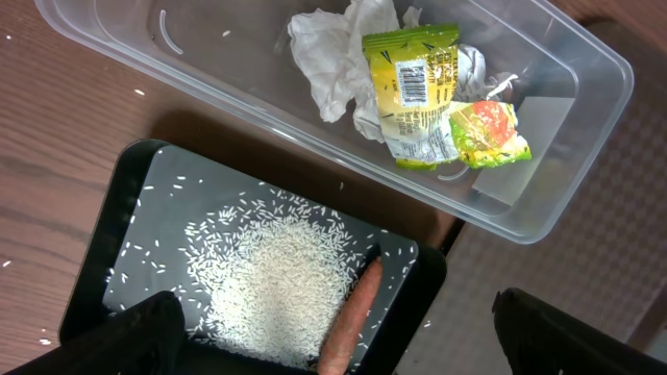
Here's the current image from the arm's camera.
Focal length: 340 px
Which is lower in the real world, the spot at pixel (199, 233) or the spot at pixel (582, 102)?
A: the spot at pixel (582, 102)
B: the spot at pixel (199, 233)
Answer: B
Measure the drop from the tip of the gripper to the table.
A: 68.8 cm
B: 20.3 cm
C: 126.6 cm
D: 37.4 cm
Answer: B
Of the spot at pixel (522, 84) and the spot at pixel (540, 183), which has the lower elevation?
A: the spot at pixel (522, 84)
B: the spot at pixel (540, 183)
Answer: A
